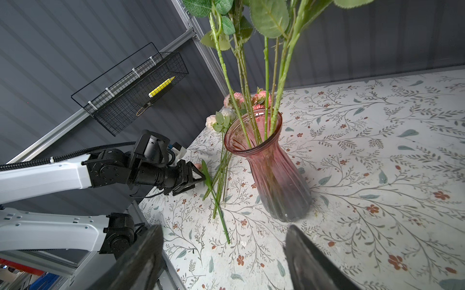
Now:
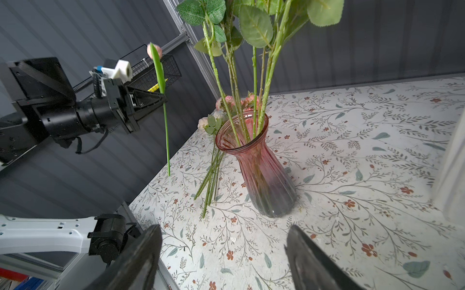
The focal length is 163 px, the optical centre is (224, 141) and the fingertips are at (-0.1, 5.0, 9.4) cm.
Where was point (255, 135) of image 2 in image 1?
[266, 135]
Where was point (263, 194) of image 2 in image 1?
[275, 197]
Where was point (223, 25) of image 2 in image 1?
[232, 16]
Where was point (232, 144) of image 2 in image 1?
[242, 145]
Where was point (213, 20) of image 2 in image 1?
[220, 10]
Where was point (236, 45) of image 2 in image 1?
[246, 37]
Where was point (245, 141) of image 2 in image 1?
[256, 141]
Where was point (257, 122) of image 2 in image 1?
[270, 121]
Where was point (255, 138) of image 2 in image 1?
[268, 139]
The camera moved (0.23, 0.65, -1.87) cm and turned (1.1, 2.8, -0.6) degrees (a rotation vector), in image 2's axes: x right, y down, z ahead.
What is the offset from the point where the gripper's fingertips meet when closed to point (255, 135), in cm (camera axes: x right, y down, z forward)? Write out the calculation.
Match in image 1: (266, 135)
Lens distortion: small
Without the rotation = (266, 135) rotated by (-1.1, -2.8, 0.6) degrees = (258, 139)
Shift in y = 139 - 135 = 4 px, too small to triangulate
Depth: about 29.6 cm
Right of the camera = (x - centre x) * depth / focal length = (255 - 224) * 29.6 / 163 = 5.6 cm
Down from the camera = (y - centre y) * depth / focal length = (135 - 141) * 29.6 / 163 = -1.1 cm
From the fingertips = (right, down, depth) - fingertips = (5.6, -1.1, 29.6) - (-0.1, 5.0, 9.4) = (5.7, -6.1, 20.2) cm
Between the fingers? no
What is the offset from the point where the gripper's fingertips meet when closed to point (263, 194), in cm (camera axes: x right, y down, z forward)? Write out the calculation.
Match in image 1: (275, 197)
Lens distortion: small
Without the rotation = (275, 197) rotated by (-1.1, -2.8, 0.6) degrees = (266, 200)
Shift in y = 200 - 194 = 6 px, too small to triangulate
Depth: about 32.0 cm
Right of the camera: about 7.7 cm
Down from the camera: about 9.8 cm
From the fingertips = (right, down, depth) - fingertips = (7.7, 9.8, 32.0) - (-0.1, 5.0, 9.4) = (7.8, 4.8, 22.6) cm
Between the fingers? no
